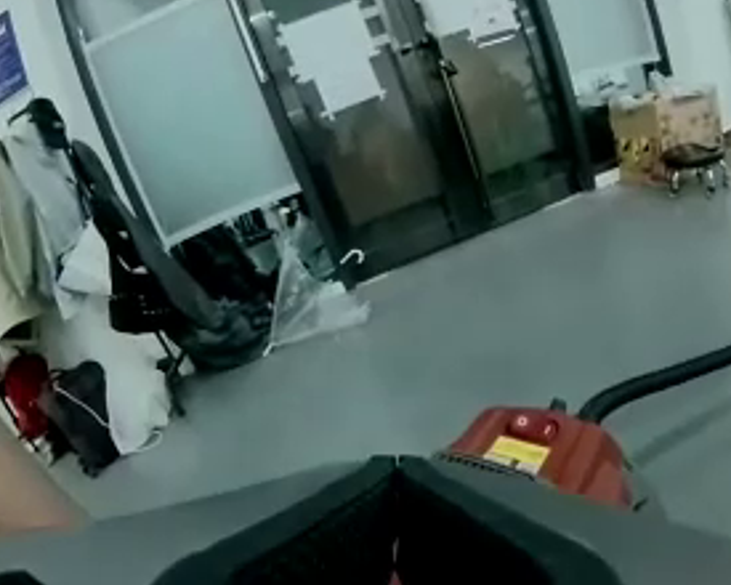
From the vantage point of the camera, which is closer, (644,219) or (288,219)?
(644,219)

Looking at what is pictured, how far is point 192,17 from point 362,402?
2152mm

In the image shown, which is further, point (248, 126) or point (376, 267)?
point (376, 267)

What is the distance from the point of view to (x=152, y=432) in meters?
1.635

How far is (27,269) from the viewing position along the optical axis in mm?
1388

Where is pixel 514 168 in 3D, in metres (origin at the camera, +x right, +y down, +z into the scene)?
(0.902, -0.746, 2.262)

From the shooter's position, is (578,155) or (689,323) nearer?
(689,323)

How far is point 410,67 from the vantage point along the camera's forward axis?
6.609 feet

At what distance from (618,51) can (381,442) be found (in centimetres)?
278.4

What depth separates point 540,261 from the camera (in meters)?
1.754

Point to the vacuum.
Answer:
[546, 453]

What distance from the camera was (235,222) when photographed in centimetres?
239.4

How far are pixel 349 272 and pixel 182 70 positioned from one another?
4.893 feet

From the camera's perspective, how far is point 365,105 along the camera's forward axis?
2067mm

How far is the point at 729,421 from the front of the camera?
68.5cm

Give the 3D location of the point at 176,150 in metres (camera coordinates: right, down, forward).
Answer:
(-1.068, -0.781, 2.068)

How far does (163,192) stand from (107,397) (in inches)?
45.63

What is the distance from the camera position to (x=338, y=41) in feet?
6.354
